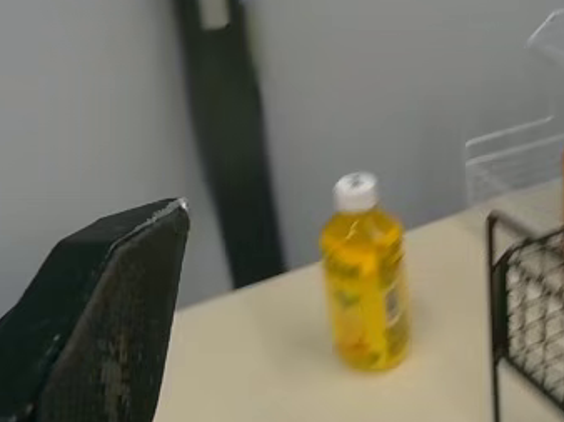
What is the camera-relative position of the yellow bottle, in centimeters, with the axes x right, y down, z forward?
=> (0.5, 10.3, 47.8)
